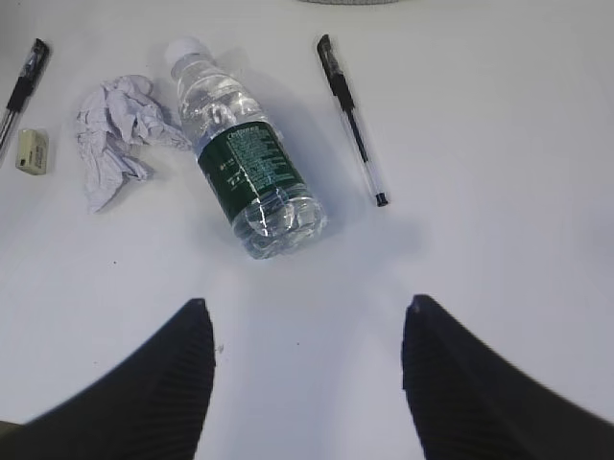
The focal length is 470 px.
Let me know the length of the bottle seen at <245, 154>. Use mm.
181

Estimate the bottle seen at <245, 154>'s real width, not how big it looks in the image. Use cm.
5.9

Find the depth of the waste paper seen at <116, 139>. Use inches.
14.5

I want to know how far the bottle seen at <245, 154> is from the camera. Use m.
0.314

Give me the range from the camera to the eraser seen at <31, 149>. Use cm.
37.5

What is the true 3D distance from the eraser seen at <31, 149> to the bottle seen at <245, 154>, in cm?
18.7

